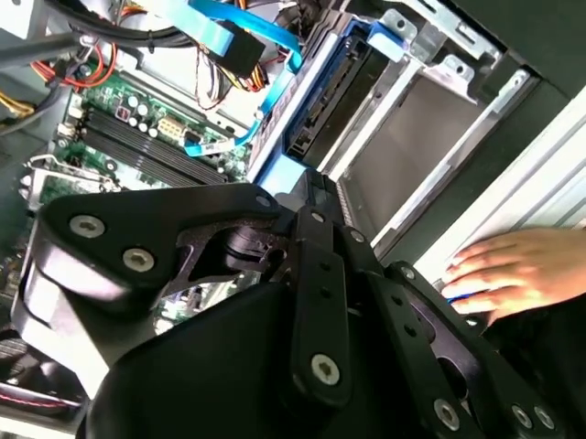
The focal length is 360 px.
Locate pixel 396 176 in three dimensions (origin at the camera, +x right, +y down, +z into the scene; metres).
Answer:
(0.076, -0.030, 0.264)

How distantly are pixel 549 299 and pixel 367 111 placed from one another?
0.33m

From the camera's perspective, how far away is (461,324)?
10.5 cm

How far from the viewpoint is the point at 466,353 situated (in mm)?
97

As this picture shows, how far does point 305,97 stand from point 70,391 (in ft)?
1.04

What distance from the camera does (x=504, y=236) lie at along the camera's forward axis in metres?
0.40

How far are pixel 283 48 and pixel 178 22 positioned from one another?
183 mm

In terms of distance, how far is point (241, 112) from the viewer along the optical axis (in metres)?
0.32

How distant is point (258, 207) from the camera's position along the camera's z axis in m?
0.11

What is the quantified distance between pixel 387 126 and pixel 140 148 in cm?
22.1

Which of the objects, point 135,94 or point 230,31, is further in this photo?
point 135,94

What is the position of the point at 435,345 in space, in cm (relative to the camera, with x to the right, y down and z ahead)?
(4.3, 3.8, 10.7)

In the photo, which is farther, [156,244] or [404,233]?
[404,233]

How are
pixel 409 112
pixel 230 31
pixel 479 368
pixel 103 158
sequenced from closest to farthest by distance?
pixel 479 368 < pixel 230 31 < pixel 409 112 < pixel 103 158

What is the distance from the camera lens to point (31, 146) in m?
0.32

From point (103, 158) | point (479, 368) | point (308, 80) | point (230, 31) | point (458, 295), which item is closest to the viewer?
point (479, 368)

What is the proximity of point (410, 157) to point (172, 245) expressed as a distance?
0.697 feet

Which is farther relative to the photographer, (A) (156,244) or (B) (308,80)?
(B) (308,80)

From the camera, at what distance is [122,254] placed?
0.232 feet

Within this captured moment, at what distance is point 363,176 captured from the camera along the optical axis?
321 millimetres

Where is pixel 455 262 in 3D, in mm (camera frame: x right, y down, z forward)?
(194, 54, 427)

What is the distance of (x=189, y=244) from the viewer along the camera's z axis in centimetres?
9.5

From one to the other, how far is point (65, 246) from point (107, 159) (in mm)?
302
